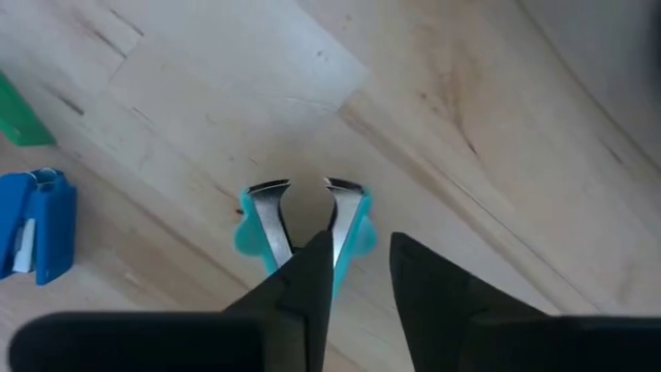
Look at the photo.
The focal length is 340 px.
Operator: Forward gap along the gripper's pointing direction between gripper tips and the teal remover seen at 271,222? (Unit: mm)
Robot: 8 mm
Operator: I need to center on the teal remover seen at 271,222. Shift left or right?
Robot: left
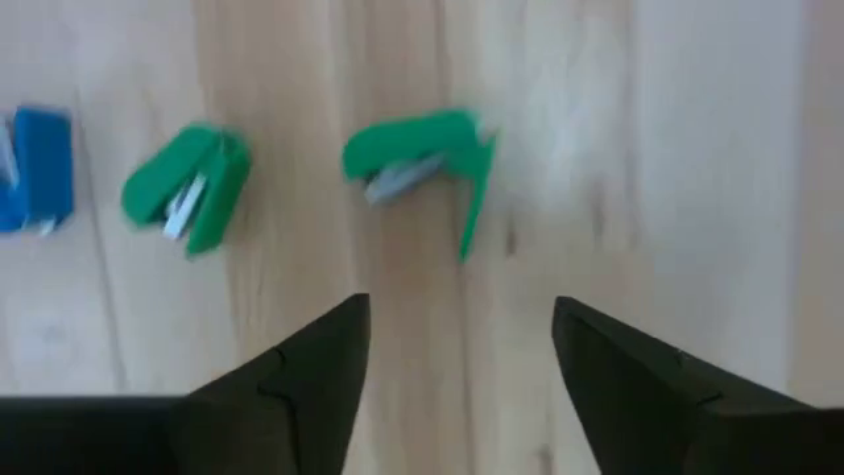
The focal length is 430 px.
Operator: Forward gap along the gripper's pointing direction between gripper tips and the green stapler remover seen at 425,148? (Unit: mm)
Robot: 20 mm
Operator: I need to center on the green stapler remover seen at 425,148. Shift left or right?
Robot: left
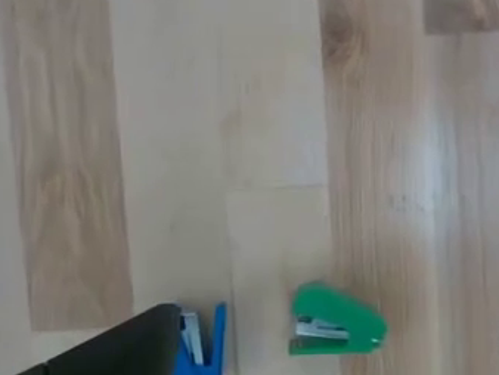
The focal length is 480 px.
Operator: Forward gap along the gripper's pointing direction between gripper tips and the blue stapler remover? (Unit: mm)
Robot: 70 mm
Operator: I need to center on the blue stapler remover. Shift left or right?
Robot: left
